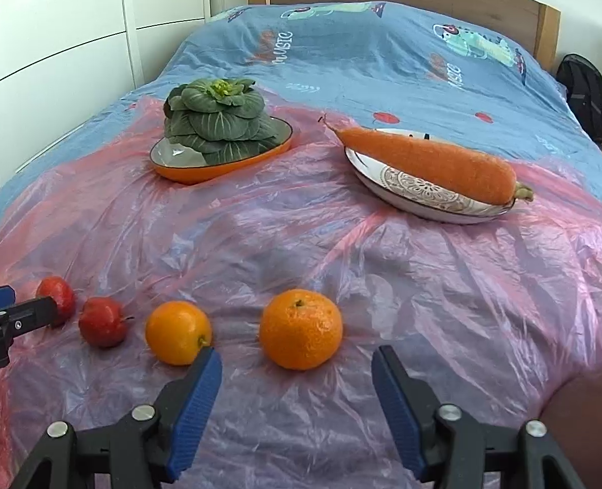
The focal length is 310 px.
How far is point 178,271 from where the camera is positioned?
0.207m

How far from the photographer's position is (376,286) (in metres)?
0.189

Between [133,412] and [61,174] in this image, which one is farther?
[61,174]

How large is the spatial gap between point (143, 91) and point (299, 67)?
42.7 cm

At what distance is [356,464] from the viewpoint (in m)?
0.117

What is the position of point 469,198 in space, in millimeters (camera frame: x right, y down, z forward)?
(160, -47, 265)

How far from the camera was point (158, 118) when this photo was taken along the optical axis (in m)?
0.419

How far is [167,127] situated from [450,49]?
93.1 centimetres

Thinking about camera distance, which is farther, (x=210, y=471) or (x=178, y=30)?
(x=178, y=30)

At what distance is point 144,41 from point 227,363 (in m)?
1.419

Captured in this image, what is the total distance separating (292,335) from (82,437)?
0.356 feet

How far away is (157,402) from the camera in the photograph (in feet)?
0.254

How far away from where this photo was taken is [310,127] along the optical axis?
1.171ft

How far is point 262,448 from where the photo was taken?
124 millimetres

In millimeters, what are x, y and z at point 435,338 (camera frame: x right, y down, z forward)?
(75, 51, 157)

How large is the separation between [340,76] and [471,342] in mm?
700

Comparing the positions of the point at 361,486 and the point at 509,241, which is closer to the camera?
the point at 361,486

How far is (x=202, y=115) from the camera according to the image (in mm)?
299

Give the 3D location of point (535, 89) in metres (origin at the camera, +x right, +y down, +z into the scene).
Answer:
(0.823, -0.569, 0.770)

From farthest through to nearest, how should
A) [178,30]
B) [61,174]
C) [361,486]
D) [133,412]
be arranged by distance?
[178,30]
[61,174]
[361,486]
[133,412]

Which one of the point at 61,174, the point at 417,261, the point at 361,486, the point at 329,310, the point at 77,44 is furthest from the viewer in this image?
the point at 77,44

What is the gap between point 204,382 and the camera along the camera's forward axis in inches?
3.68

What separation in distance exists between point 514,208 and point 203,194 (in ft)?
0.975
